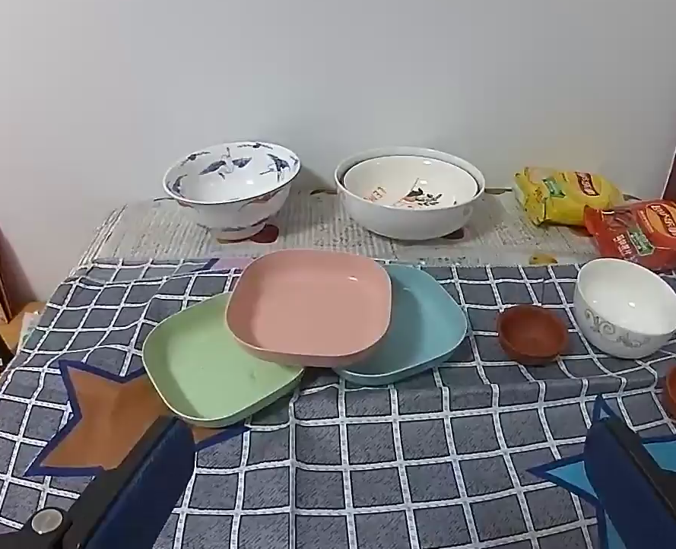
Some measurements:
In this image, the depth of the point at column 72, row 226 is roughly 72.4 cm.
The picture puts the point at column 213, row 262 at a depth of 54.4 cm.
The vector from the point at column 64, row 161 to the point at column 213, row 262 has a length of 36.6 cm.
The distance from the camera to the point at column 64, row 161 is 65.8 cm.
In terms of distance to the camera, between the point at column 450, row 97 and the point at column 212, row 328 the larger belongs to the point at column 450, row 97.
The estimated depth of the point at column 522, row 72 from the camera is 61.3 cm.
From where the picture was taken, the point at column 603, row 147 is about 68.1 cm away.
